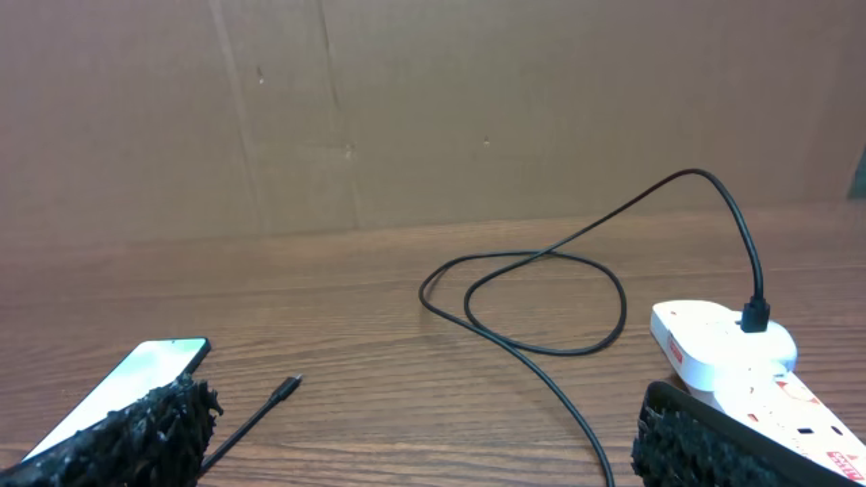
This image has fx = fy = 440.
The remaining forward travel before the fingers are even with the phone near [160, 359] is 0.250 metres.
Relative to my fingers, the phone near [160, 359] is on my left.
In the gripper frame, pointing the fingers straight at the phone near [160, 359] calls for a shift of 0.252 metres to the left and 0.196 metres down.
